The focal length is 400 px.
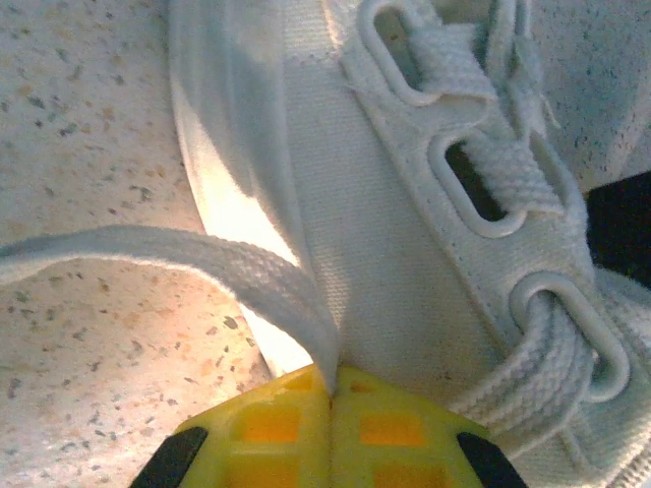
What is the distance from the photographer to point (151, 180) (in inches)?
4.15

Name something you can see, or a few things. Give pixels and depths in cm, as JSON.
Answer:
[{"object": "shoe", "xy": [407, 255], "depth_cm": 10.8}]

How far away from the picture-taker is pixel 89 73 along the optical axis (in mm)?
96

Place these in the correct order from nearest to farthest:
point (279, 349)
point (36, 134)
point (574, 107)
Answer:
point (36, 134), point (279, 349), point (574, 107)

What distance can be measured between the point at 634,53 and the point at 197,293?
26.8 centimetres

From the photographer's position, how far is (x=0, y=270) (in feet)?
0.295

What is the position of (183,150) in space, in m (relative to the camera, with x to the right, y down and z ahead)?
(-0.038, -0.025, 0.107)

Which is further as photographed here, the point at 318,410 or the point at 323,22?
the point at 323,22

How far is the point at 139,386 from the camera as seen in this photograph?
0.110 meters

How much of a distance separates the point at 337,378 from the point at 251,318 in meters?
0.046

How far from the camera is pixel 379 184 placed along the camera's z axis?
4.26 inches

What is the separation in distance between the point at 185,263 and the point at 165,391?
0.045 metres

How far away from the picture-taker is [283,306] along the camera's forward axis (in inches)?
3.65

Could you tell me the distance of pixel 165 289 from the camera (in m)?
0.110

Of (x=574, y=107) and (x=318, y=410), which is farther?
(x=574, y=107)

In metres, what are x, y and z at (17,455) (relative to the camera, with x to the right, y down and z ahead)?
(-0.076, 0.053, 0.097)

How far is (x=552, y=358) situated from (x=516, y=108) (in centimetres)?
7.8

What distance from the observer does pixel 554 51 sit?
186 mm
